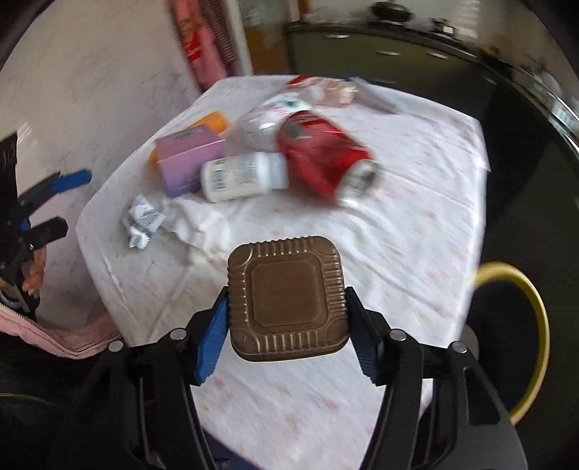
Measured from the camera, pixel (x=218, y=110) is 397 millimeters away.
Between pixel (x=450, y=225) and pixel (x=194, y=138), the nearer to the camera turns out to be pixel (x=450, y=225).
Pixel (x=235, y=383) has a depth from the camera of 144 millimeters.
